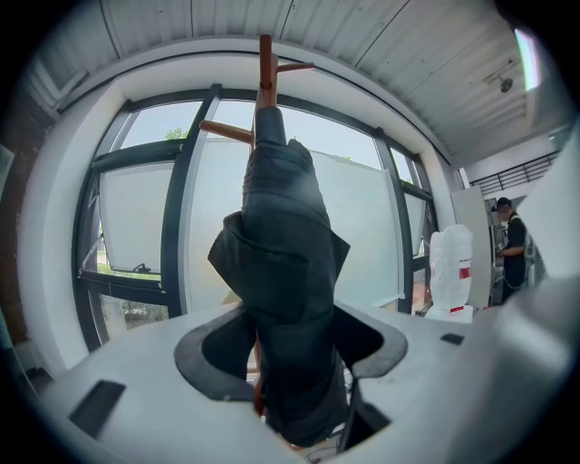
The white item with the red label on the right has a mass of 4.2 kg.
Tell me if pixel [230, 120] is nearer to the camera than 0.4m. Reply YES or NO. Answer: NO
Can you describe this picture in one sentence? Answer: A folded dark umbrella is on a wooden stand with pegs, seen through a wide fisheye lens with a pale gripper at the bottom.
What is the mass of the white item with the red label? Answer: 4.2 kg
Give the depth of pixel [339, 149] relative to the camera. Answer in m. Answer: 1.029
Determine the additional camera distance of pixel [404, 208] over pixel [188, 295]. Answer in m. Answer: 0.379
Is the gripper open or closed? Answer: Open
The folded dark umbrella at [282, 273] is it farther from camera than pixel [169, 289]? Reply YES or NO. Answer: NO
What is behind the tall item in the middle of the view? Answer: Large dark-framed windows
